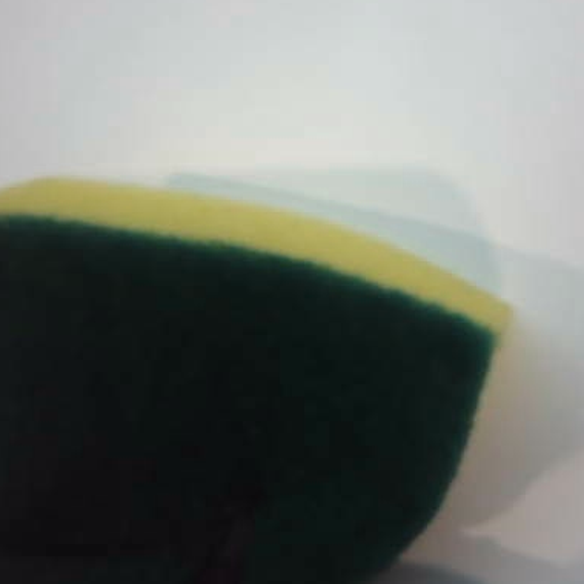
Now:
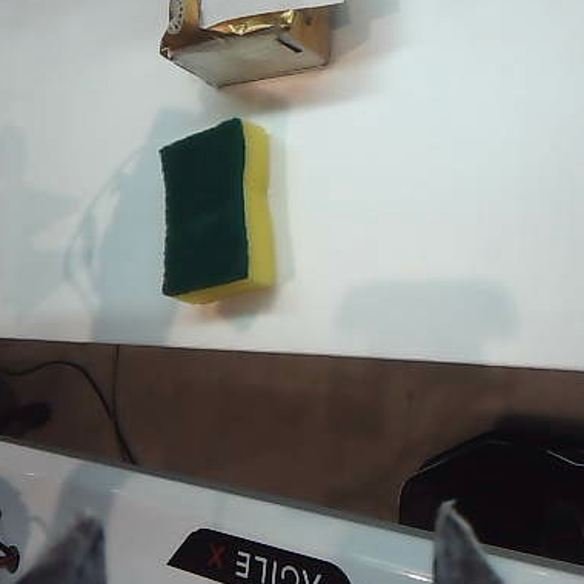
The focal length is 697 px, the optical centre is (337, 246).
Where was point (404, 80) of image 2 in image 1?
out of view
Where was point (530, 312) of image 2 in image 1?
out of view
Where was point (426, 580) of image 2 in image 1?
out of view
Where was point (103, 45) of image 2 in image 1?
out of view
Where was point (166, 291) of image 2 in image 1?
out of view
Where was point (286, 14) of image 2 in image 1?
out of view
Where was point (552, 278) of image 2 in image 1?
out of view
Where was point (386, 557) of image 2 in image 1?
out of view
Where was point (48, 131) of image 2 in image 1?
out of view
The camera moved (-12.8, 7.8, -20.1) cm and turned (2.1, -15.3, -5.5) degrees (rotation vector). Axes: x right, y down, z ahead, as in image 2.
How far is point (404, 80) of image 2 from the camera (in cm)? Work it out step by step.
Match in image 1: out of view, so can't triangulate
Estimated depth: about 39.6 cm
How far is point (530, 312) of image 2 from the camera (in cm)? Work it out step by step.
Match in image 1: out of view, so can't triangulate
Estimated depth: about 33.3 cm
